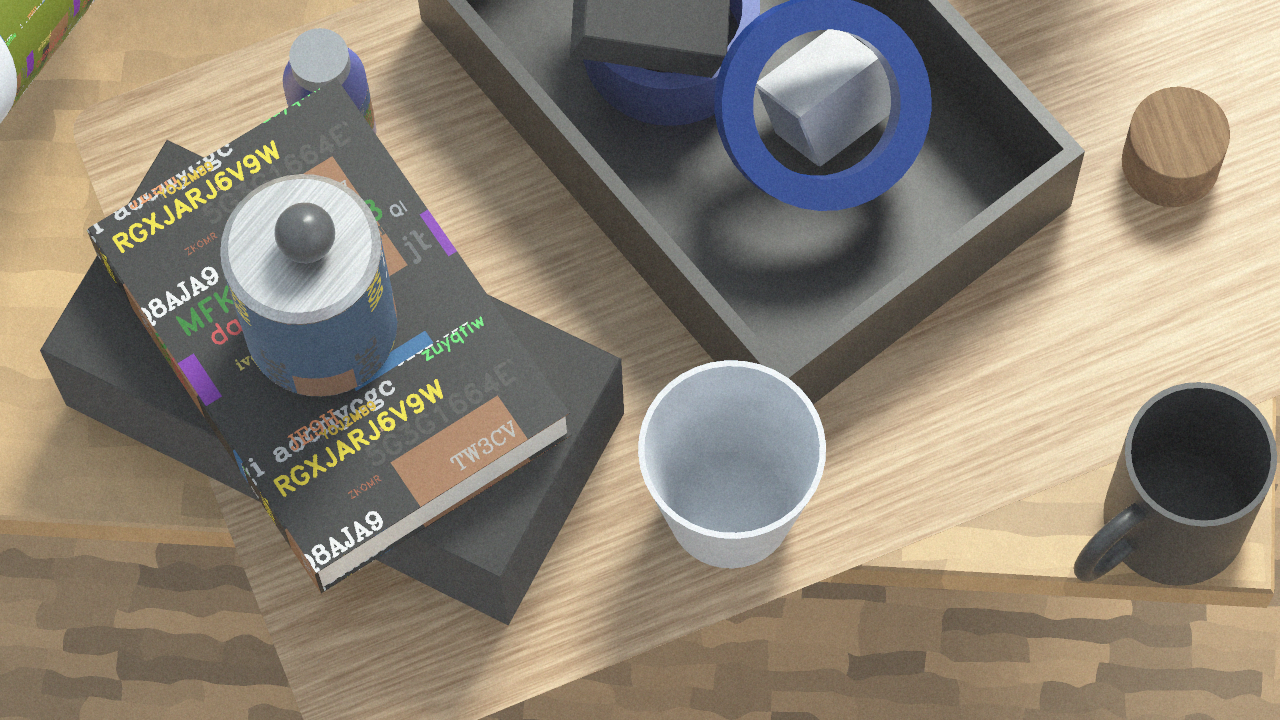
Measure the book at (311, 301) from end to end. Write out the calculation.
Physical size ≈ 21.5 cm
Opposite edges: (213, 152), (450, 511)
Size in the image = √((450 − 213)² + (511 − 152)²) = 430 px
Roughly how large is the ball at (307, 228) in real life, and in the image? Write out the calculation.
Physical size ≈ 2.7 cm
Opposite edges: (283, 253), (325, 211)
Size in the image = √((325 − 283)² + (253 − 211)²) = 59 px
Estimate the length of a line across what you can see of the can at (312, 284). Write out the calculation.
Physical size ≈ 7.1 cm
Opposite edges: (235, 306), (385, 264)
Size in the image = √((385 − 235)² + (306 − 264)²) = 156 px
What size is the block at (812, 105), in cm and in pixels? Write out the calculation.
Physical size ≈ 6.8 cm
Opposite edges: (776, 133), (877, 58)
Size in the image = √((877 − 776)² + (133 − 58)²) = 126 px
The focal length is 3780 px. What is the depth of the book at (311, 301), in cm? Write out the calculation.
Distance from the camera = focal length × physical size / size in the image = 3780 × 21.5 / 430 = 189.0 cm
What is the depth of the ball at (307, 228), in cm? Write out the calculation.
Distance from the camera = focal length × physical size / size in the image = 3780 × 2.7 / 59 = 173.0 cm
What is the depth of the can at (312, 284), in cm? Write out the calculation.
Distance from the camera = focal length × physical size / size in the image = 3780 × 7.1 / 156 = 172.0 cm
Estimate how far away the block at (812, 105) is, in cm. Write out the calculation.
Distance from the camera = focal length × physical size / size in the image = 3780 × 6.8 / 126 = 204.0 cm
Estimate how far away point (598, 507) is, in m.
1.932
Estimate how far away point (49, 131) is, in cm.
200.7
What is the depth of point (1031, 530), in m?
1.925
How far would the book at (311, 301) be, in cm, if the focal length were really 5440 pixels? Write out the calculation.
Distance from the camera = focal length × physical size / size in the image = 5440 × 21.5 / 430 = 272.0 cm
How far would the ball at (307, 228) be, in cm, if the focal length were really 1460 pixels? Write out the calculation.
Distance from the camera = focal length × physical size / size in the image = 1460 × 2.7 / 59 = 66.8 cm
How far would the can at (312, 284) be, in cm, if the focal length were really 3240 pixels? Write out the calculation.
Distance from the camera = focal length × physical size / size in the image = 3240 × 7.1 / 156 = 147.5 cm
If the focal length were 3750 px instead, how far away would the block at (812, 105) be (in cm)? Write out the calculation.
Distance from the camera = focal length × physical size / size in the image = 3750 × 6.8 / 126 = 202.4 cm
